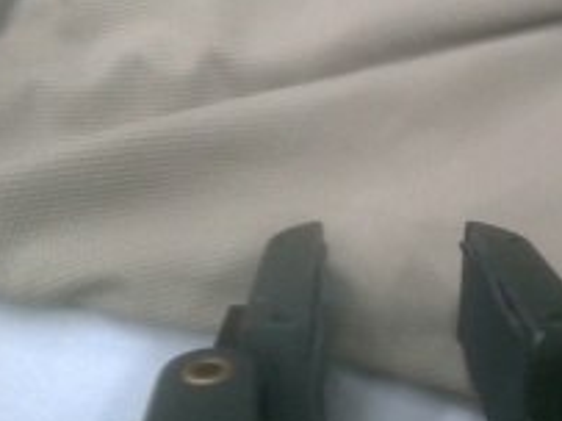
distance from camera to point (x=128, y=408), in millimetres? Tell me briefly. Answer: From where the picture was taken, point (x=128, y=408) is about 96 millimetres away.
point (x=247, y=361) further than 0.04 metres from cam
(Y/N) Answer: Y
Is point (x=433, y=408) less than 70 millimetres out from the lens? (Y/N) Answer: N
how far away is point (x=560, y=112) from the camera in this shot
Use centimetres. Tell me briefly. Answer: Along the camera's viewing axis, point (x=560, y=112) is 11.8 centimetres out.
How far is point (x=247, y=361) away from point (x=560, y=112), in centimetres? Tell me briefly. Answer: The Euclidean distance from point (x=247, y=361) to point (x=560, y=112) measures 8.6 centimetres.
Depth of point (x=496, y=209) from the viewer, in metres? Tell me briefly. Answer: The depth of point (x=496, y=209) is 0.107 metres.
